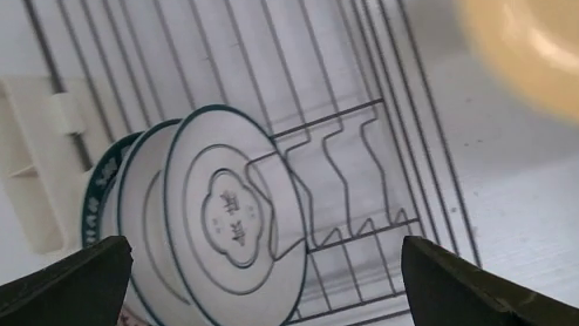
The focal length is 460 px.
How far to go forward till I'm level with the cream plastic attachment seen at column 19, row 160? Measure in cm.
14.2 cm.
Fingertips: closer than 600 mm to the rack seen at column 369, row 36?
Yes.
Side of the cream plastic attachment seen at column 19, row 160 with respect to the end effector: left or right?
Left.
